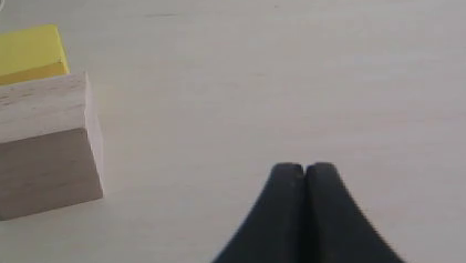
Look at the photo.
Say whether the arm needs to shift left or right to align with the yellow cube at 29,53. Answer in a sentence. Horizontally, the yellow cube at 29,53 is offset from the gripper to the left.
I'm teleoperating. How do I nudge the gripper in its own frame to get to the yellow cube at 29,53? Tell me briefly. Shift 7.5 inches left, 2.5 inches down and 10.4 inches forward.
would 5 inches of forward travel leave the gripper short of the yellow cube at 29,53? Yep.
